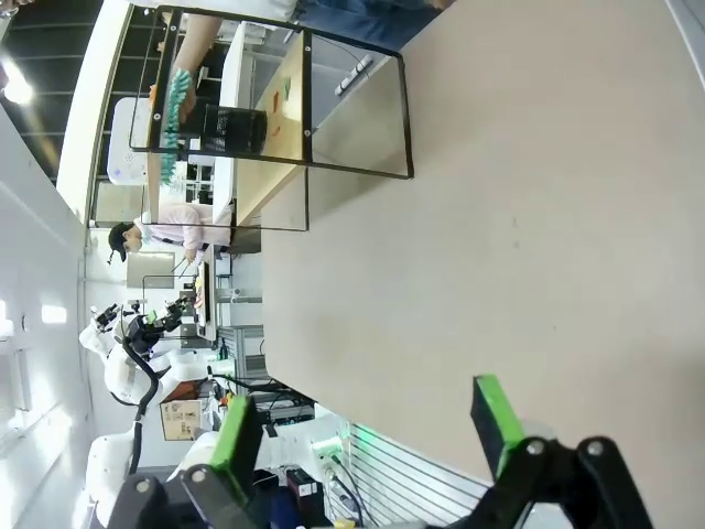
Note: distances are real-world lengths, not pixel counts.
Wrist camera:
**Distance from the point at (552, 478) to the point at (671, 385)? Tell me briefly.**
It's about 0.222 m.

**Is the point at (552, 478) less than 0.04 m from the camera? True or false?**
False

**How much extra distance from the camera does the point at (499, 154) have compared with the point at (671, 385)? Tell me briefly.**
That's about 0.167 m.

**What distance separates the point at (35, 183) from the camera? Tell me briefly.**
Its depth is about 2.923 m.

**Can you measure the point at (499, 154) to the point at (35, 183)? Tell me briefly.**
My estimate is 4.207 m.

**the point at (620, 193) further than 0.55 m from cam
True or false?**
False

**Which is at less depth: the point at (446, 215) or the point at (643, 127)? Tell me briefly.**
Should be the point at (643, 127).

